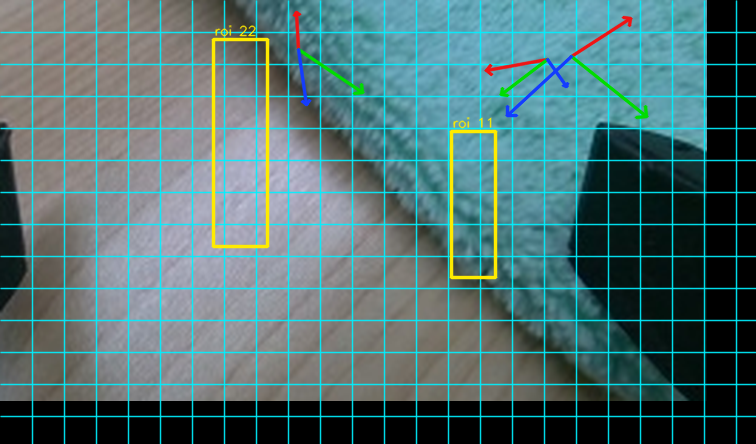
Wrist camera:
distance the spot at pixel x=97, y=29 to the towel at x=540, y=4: 86 mm
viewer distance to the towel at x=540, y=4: 120 mm
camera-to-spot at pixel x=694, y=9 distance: 127 mm
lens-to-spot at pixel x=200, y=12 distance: 120 mm
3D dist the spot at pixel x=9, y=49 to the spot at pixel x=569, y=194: 104 mm
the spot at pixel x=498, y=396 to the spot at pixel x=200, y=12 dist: 89 mm
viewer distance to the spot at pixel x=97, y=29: 115 mm
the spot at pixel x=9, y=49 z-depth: 110 mm
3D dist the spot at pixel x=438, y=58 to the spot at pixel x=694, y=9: 55 mm
